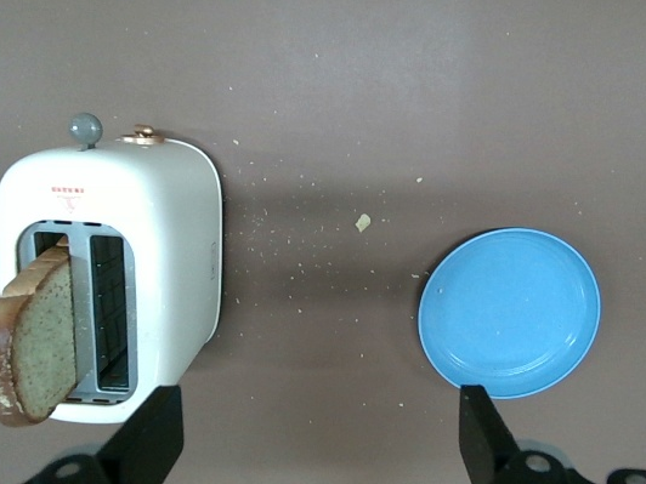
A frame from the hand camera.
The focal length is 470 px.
(1) To list the bread slice near (26, 346) after the white toaster near (134, 200) when naming things across the image from one edge to the other, which edge, left or right, do you begin at?
Options: left | right
Solution: right
(2) Suppose the picture is mirrored top-to-bottom. Is the white toaster near (134, 200) then to the left or right of the bread slice near (26, 346)?
Options: left | right
Solution: right
